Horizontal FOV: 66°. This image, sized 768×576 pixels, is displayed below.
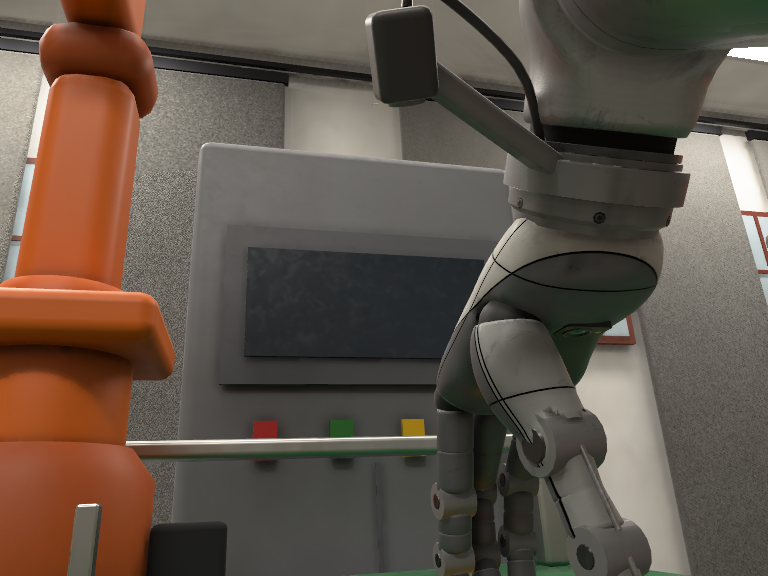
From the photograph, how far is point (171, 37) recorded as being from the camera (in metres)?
4.002

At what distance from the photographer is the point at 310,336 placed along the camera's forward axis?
1.339 metres

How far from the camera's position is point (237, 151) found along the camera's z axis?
1.495m

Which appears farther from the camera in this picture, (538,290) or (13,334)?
(13,334)

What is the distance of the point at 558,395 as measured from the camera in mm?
205

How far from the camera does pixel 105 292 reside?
2.253 feet

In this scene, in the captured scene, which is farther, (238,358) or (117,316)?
(238,358)

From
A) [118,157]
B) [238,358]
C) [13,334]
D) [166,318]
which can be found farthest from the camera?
[166,318]

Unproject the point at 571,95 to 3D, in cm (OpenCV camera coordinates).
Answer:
(6.0, -6.2, 19.0)

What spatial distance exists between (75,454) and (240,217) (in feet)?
2.830

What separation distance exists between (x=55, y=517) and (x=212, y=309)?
0.763m

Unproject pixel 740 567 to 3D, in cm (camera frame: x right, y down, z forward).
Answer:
(214.8, 168.4, 356.4)

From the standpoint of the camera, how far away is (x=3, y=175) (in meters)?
3.359

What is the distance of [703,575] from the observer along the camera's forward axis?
349.2 centimetres

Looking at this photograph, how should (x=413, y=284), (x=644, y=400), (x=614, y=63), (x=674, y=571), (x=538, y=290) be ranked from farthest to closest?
1. (x=644, y=400)
2. (x=674, y=571)
3. (x=413, y=284)
4. (x=538, y=290)
5. (x=614, y=63)

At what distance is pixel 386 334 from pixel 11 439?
2.785 ft

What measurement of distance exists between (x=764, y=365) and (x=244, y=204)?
409.4 cm

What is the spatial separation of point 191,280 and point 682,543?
361.5 centimetres

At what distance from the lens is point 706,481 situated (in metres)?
3.712

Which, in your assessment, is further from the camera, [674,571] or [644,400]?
[644,400]

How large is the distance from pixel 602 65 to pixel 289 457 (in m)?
0.888

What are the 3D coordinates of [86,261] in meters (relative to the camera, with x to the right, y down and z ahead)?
(-0.382, -0.034, 0.759)

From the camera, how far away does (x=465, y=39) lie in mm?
4140
